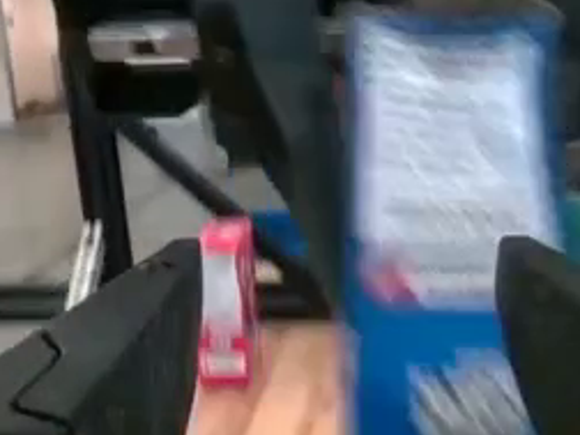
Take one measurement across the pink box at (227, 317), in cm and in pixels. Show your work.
Physical size ≈ 14.0 cm
Edges: (227, 219), (227, 385)
Size in pixels = 385 - 219 = 166 px
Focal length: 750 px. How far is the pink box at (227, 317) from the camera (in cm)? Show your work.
Depth = focal length * physical size / size in pixels = 750 * 14.0 / 166 = 63.3 cm
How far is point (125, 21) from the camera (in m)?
0.208
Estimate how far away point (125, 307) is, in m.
0.080
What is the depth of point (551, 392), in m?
0.089
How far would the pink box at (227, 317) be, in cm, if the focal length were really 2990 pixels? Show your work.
Depth = focal length * physical size / size in pixels = 2990 * 14.0 / 166 = 252.2 cm
